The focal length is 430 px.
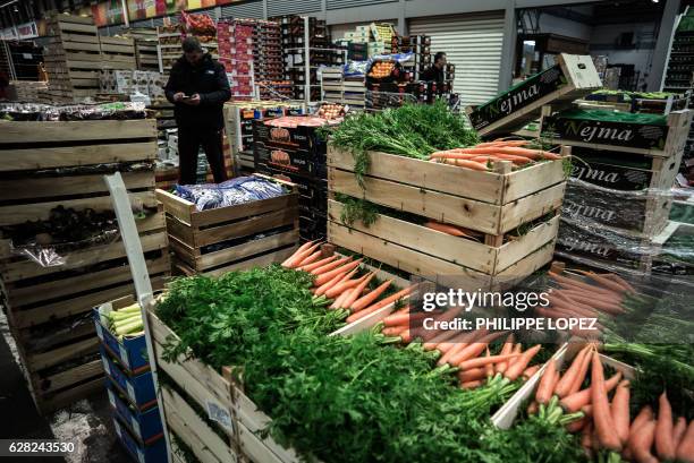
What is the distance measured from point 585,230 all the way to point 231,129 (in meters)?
5.68

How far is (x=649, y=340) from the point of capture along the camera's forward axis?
2016mm

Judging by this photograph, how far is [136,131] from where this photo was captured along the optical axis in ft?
10.4

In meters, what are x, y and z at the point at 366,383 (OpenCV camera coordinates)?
(0.07, 0.53, 1.52)

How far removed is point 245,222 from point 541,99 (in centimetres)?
251

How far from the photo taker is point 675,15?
858cm

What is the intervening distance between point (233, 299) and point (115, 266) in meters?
1.83

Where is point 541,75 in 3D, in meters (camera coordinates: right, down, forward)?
(1.31, -1.05, 2.92)

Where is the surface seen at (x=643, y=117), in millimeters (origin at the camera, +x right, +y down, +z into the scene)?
(1924, -743, 2816)

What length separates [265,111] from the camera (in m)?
6.94

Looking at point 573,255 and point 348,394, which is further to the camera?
point 573,255

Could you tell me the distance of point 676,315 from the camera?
86.0 inches

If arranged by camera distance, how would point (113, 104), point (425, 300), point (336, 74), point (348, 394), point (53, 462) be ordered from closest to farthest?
point (348, 394) → point (425, 300) → point (53, 462) → point (113, 104) → point (336, 74)

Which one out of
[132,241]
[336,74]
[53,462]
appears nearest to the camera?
[132,241]

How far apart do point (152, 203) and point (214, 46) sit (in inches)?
325

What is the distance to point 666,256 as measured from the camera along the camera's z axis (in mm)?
2672

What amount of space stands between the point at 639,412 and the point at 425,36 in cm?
1124

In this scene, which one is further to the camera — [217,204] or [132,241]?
[217,204]

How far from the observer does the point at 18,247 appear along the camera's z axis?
2.91 m

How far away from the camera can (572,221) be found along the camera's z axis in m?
2.95

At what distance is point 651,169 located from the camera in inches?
107

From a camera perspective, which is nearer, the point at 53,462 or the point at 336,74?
the point at 53,462

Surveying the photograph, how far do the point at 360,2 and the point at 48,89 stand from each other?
946cm
